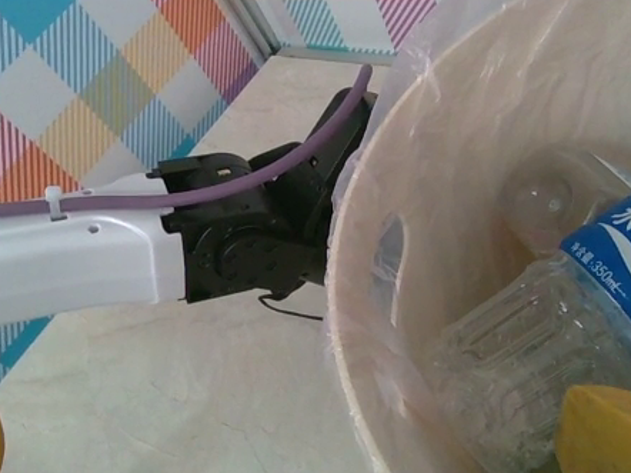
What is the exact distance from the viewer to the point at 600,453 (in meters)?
0.088

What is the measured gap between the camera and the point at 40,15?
66.7 centimetres

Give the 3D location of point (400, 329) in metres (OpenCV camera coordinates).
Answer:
(0.033, 0.036, 0.225)

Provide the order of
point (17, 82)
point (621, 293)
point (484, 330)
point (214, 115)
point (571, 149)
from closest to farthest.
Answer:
point (621, 293)
point (484, 330)
point (571, 149)
point (17, 82)
point (214, 115)

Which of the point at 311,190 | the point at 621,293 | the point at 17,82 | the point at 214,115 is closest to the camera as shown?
the point at 621,293

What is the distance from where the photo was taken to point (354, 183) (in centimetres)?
21.3

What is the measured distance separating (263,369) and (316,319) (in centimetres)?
7.1

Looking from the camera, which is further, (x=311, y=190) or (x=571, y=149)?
(x=311, y=190)

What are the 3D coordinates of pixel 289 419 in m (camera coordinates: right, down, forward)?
(-0.024, 0.163, 0.508)

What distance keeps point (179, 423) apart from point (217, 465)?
67mm

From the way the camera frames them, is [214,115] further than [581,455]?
Yes

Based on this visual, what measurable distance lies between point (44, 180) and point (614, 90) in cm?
68.7

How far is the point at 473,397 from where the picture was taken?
0.220 m

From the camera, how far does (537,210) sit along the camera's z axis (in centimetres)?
27.0

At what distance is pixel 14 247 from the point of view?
0.262 metres

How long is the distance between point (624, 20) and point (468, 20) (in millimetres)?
71

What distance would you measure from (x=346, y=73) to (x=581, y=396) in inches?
28.66

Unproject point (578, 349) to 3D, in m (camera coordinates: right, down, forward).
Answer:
(0.092, 0.039, 0.207)

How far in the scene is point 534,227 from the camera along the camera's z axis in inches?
10.59

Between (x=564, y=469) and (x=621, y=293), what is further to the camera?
(x=621, y=293)

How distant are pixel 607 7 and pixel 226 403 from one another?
1.479 ft

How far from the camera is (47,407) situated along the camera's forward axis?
64.5 centimetres

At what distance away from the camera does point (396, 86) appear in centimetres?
23.0
